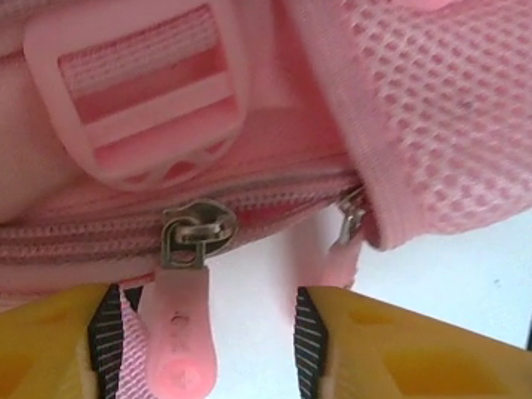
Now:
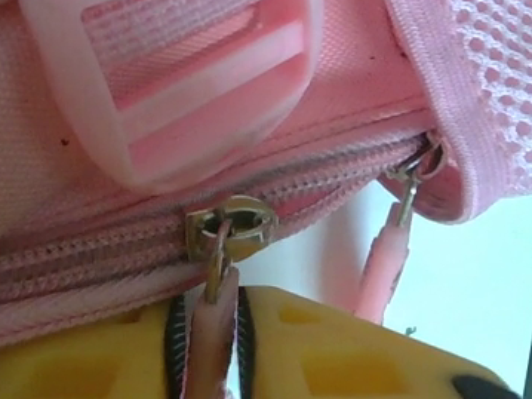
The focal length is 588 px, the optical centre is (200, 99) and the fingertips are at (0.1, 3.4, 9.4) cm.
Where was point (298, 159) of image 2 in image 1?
[254, 179]
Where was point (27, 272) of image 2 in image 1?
[34, 241]
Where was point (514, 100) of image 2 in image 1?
[424, 146]
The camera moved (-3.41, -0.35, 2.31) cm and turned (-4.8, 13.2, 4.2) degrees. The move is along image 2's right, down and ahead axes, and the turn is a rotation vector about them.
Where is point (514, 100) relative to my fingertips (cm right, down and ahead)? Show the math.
Match in image 1: (424, 146)
Lens distortion: small
Without the rotation = (424, 146) rotated by (4.8, -13.2, -4.2) degrees = (280, 84)
Shift in x = 280 - 514 = -234 px
Pixels from centre = 280 - 200 = 80 px
Depth = (focal length × move right - pixels from centre × move ahead) / shift = (588 × (-3.41) - 80 × 2.31) / (-234) = (-2005.08 - 184.8) / (-234) = -2189.88 / (-234) = 9.4 cm
Right of the camera = (x - centre x) × depth / focal length = (514 - 200) × 9.4 / 588 = 5.0 cm
Down from the camera = (y - centre y) × depth / focal length = (100 - 99) × 9.4 / 588 = 0.0 cm
Offset = (right, down, depth) - fingertips = (5.0, 0.0, 9.4) - (0.1, 3.4, 9.4) = (4.9, -3.4, 0.0) cm
If I closed now, would that point be between the fingertips? no
